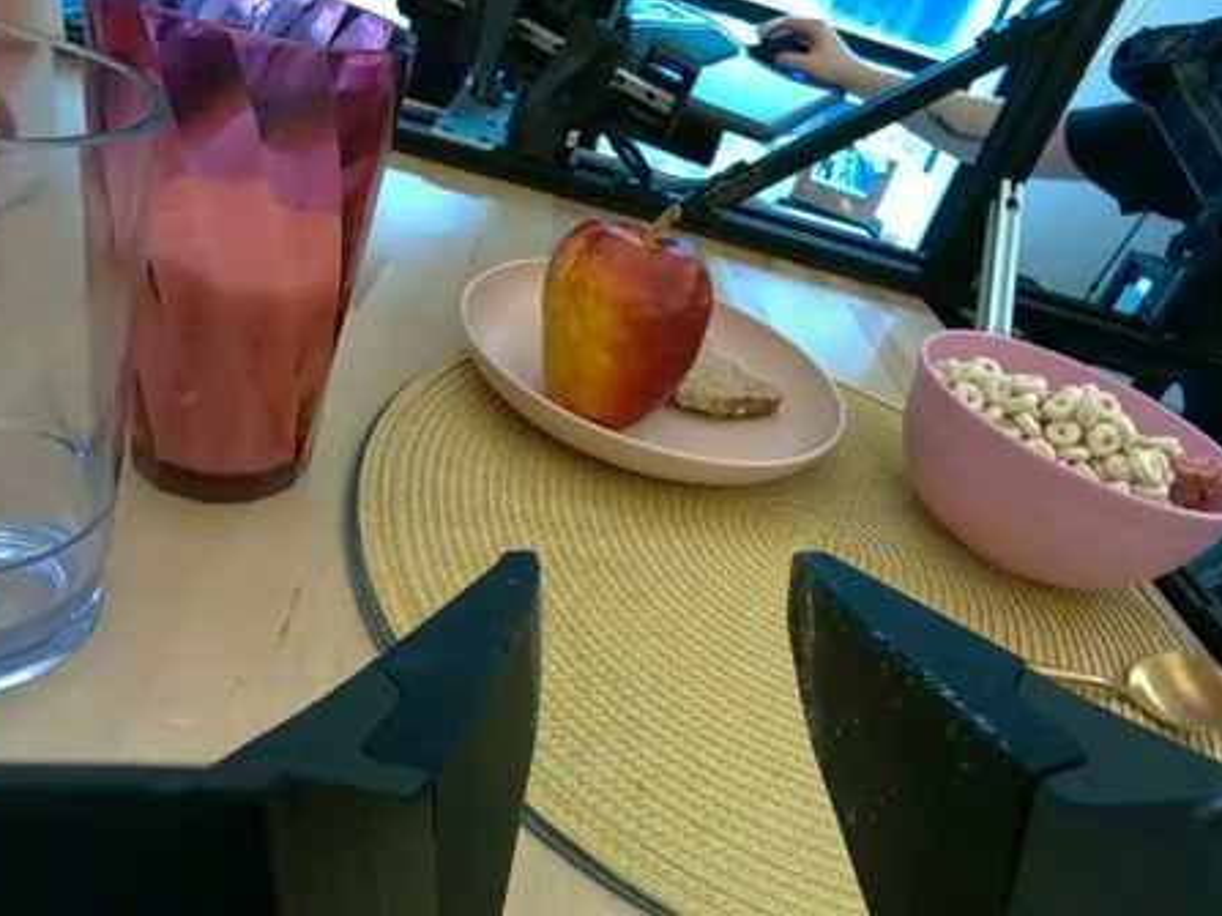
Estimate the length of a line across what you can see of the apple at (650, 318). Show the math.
True size ~ 7.1 cm
Endpoints: (545, 318), (709, 318)
Size in pixels = 709 - 545 = 164 px
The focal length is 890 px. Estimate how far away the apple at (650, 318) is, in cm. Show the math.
Depth = focal length * true size / size in pixels = 890 * 7.1 / 164 = 38.5 cm
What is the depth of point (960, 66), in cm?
66.9
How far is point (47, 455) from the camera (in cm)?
20.1
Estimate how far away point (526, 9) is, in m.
0.562
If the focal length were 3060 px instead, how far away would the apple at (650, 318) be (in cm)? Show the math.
Depth = focal length * true size / size in pixels = 3060 * 7.1 / 164 = 132.5 cm
